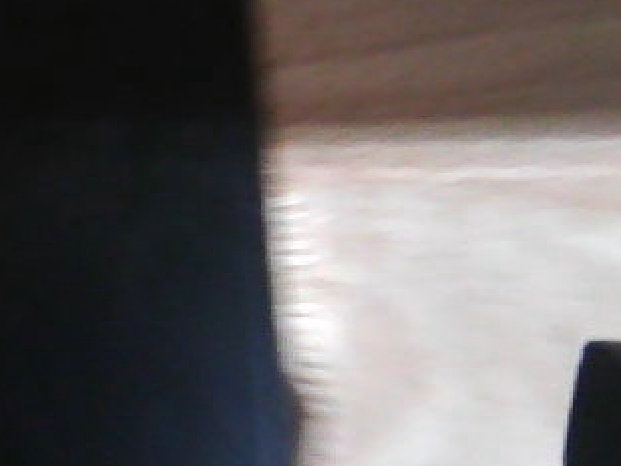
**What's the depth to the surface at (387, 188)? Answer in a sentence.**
The surface at (387, 188) appears at a camera distance of 20.4cm.

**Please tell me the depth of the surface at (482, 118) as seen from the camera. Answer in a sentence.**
The camera's distance to the surface at (482, 118) comes out to 21.7cm.

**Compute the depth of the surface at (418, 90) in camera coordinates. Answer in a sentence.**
The distance from the camera to the surface at (418, 90) is 21.8cm.

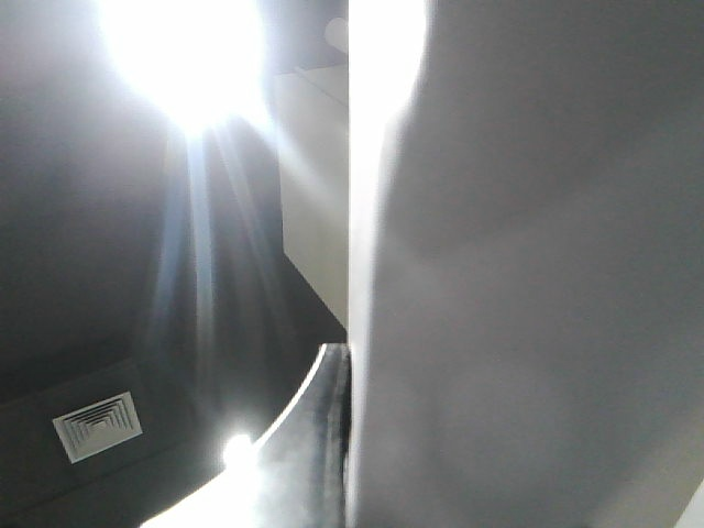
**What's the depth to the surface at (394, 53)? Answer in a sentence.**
The surface at (394, 53) appears at a camera distance of 7.2cm.

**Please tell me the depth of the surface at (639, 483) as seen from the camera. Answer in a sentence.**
The camera's distance to the surface at (639, 483) comes out to 8.3cm.

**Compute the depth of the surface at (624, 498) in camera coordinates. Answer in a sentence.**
The distance from the camera to the surface at (624, 498) is 8.3cm.

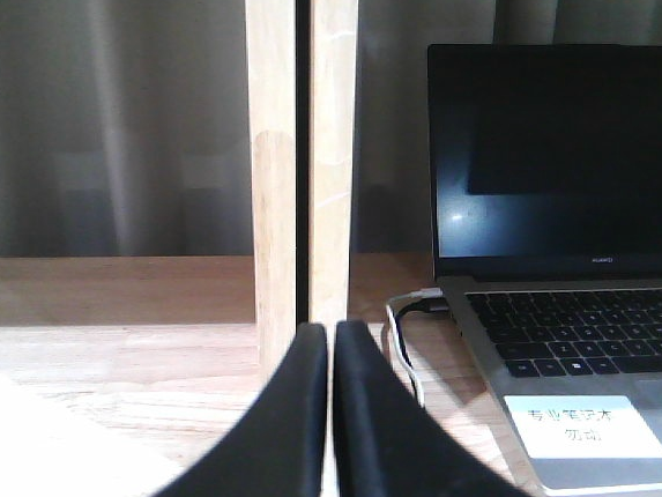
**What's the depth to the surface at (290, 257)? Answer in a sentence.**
The surface at (290, 257) appears at a camera distance of 24.7cm.

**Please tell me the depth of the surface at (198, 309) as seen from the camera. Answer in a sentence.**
The camera's distance to the surface at (198, 309) comes out to 47.2cm.

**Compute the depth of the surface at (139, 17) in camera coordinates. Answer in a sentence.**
The distance from the camera to the surface at (139, 17) is 54.4cm.

